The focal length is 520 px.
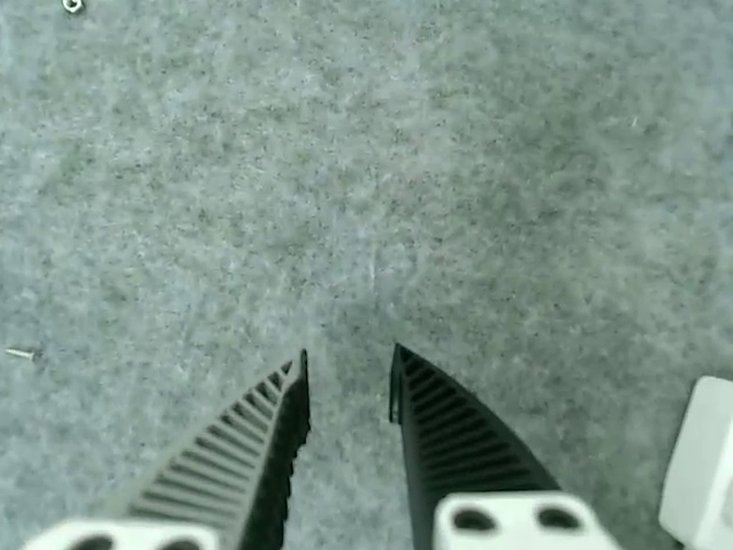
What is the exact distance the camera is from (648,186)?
0.496ft

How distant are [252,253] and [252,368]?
30mm

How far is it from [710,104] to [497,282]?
83mm

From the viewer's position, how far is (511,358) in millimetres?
145

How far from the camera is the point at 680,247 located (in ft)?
0.50

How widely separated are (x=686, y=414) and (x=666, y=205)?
0.06 meters

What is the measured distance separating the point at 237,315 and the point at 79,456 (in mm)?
53

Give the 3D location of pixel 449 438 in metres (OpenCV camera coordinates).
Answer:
(0.014, 0.028, 0.089)

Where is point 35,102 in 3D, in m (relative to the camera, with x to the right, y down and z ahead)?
(-0.087, -0.045, 0.135)

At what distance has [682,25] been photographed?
155 millimetres

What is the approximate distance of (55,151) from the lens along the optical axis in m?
0.14

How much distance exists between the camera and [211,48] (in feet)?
0.46

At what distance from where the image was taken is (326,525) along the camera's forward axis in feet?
0.45

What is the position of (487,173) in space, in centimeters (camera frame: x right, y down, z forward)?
(3.4, -2.8, 14.7)

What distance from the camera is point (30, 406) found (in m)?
0.13

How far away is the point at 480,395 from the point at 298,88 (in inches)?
3.82

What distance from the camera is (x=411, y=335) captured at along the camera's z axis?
0.14m

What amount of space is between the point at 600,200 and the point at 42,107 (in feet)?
0.50
